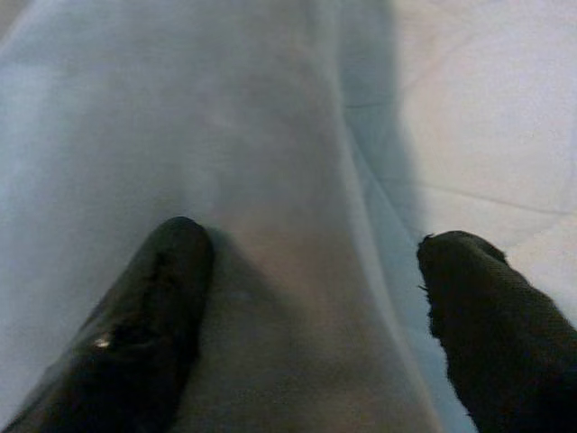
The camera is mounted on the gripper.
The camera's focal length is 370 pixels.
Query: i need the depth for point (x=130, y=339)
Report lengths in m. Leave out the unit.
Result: 0.061
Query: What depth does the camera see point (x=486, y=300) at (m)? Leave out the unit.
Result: 0.072
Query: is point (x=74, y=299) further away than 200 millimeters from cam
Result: No
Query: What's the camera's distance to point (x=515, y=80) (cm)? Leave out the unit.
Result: 18.7
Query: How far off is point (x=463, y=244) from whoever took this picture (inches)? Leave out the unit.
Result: 3.4
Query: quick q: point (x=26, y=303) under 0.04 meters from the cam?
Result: No
